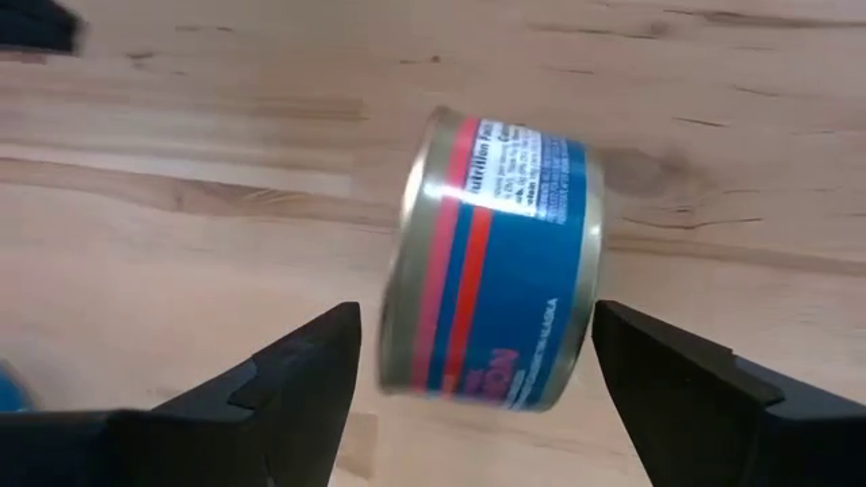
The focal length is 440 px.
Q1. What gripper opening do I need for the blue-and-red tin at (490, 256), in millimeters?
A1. About 42 millimeters

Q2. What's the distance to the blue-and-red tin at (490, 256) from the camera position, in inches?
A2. About 3.6 inches

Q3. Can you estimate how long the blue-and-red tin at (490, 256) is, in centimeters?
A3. About 6.8 centimeters

